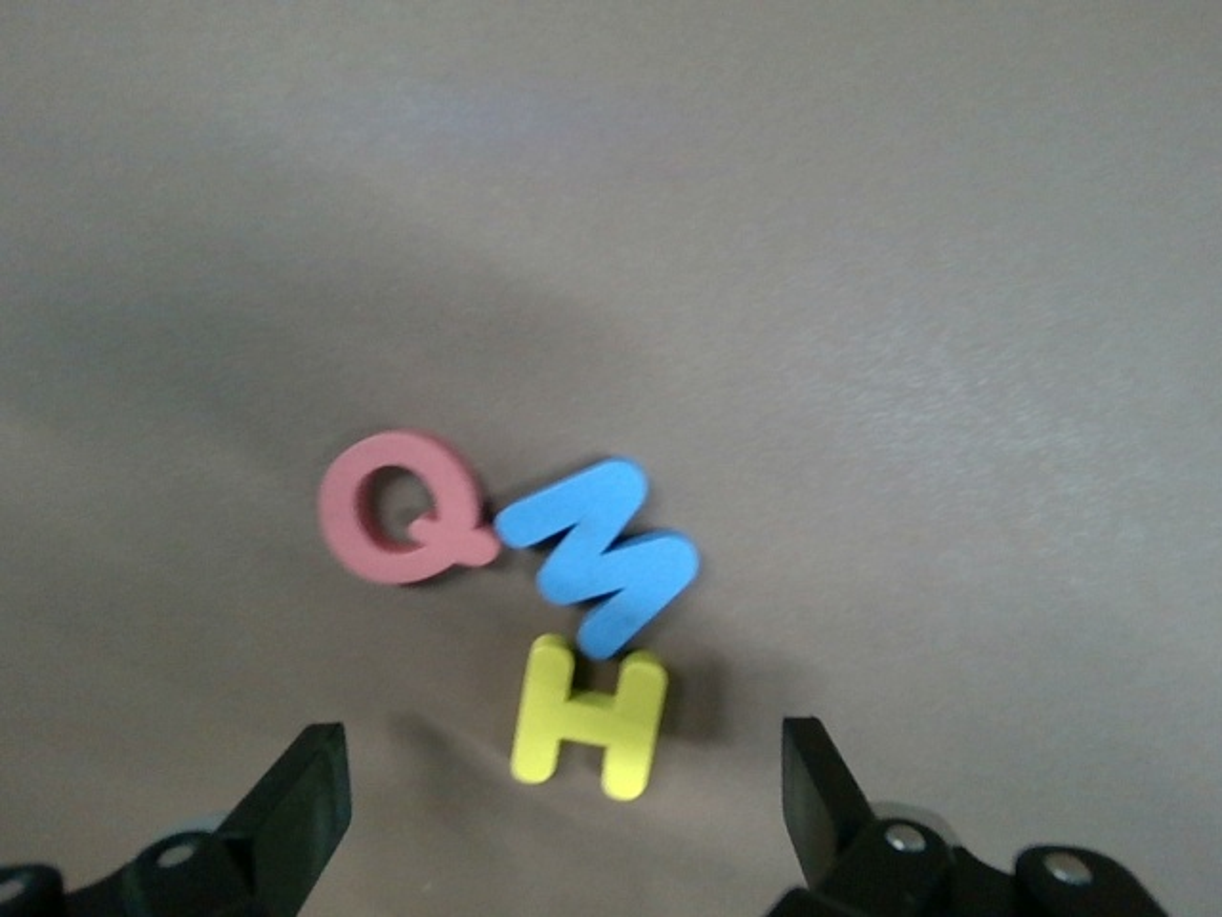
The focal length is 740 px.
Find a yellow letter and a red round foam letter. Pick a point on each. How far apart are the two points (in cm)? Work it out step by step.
Yellow letter: pixel (621, 721), depth: about 15.8 cm
Red round foam letter: pixel (451, 535), depth: about 15.3 cm
Difference across the image: about 5.4 cm
Depth difference = 15.8 - 15.3 = 0.5 cm
Straight-line distance = sqrt(difference across the image^2 + depth difference^2) = sqrt(5.4^2 + 0.5^2) = 5.4 cm
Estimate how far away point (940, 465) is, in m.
0.159
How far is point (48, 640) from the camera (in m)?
0.167
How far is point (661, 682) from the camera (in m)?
0.157
